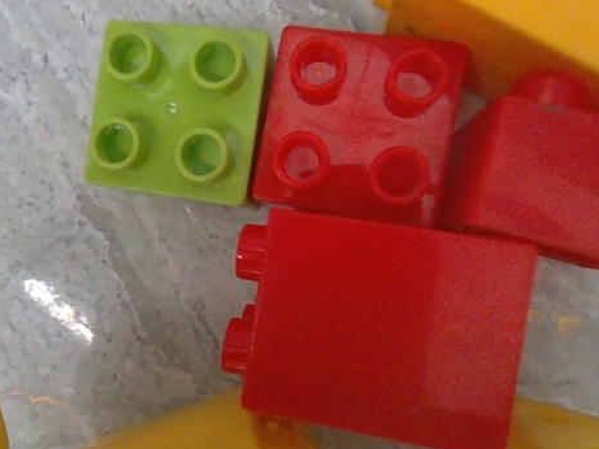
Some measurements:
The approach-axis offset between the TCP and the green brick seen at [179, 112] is 0.022 metres.
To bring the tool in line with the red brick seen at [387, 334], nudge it right.
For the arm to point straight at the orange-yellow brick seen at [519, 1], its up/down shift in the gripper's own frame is 0.071 metres up.
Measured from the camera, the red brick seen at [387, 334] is 0.074 metres away.
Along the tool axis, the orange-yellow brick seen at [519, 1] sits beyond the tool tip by 0.008 metres.
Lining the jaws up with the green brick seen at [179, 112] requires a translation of 0.010 metres to the left and 0.052 metres up.
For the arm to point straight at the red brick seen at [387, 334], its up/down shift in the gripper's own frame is 0.026 metres up.
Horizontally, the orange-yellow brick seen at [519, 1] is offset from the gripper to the right.
